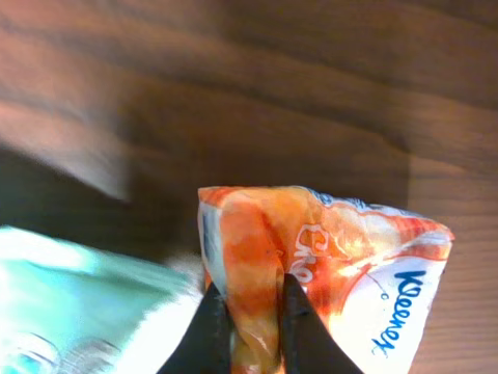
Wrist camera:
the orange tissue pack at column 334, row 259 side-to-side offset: 2.4 cm to the right.
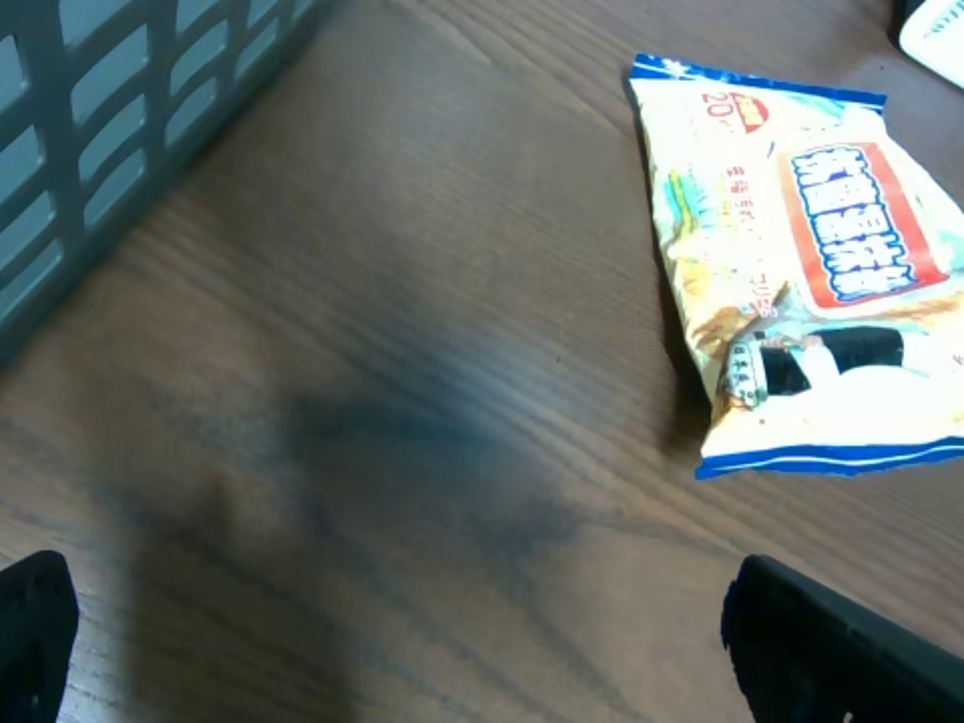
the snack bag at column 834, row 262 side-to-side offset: 16.4 cm to the right.
